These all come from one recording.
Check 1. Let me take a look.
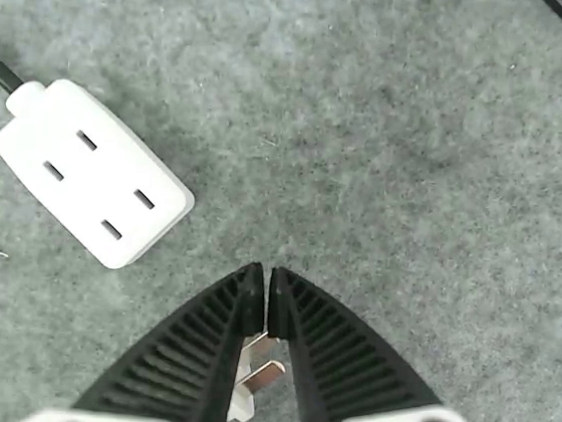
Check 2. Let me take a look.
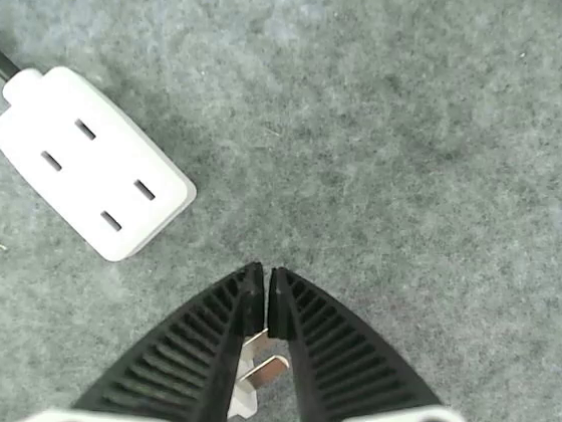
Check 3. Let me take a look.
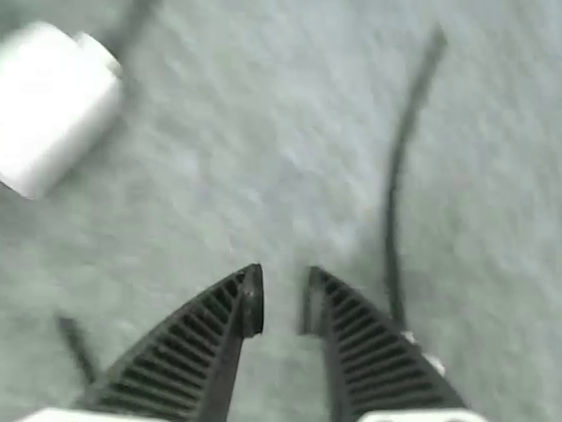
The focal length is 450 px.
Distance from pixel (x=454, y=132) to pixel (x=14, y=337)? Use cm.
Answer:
19.6 cm.
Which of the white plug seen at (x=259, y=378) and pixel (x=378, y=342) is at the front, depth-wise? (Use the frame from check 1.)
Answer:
Pixel (x=378, y=342).
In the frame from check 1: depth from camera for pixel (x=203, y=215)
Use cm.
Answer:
14.7 cm.
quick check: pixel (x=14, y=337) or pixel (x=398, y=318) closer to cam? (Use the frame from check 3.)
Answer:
Pixel (x=14, y=337).
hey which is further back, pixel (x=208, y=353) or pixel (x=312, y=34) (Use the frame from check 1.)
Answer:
Pixel (x=312, y=34).
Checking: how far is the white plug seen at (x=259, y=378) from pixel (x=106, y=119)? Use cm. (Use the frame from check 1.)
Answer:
8.6 cm.
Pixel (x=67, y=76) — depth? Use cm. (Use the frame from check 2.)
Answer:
12.5 cm.
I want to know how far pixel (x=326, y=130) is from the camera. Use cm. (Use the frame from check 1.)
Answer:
14.9 cm.
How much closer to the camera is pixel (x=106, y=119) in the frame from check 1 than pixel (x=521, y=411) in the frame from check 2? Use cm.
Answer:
3.1 cm.
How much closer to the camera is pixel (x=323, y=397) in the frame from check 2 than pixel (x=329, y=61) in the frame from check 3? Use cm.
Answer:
11.3 cm.
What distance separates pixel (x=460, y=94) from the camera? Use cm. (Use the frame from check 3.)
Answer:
21.1 cm.
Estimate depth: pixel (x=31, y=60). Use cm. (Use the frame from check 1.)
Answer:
14.0 cm.
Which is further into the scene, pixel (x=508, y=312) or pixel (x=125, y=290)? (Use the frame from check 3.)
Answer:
Pixel (x=508, y=312).
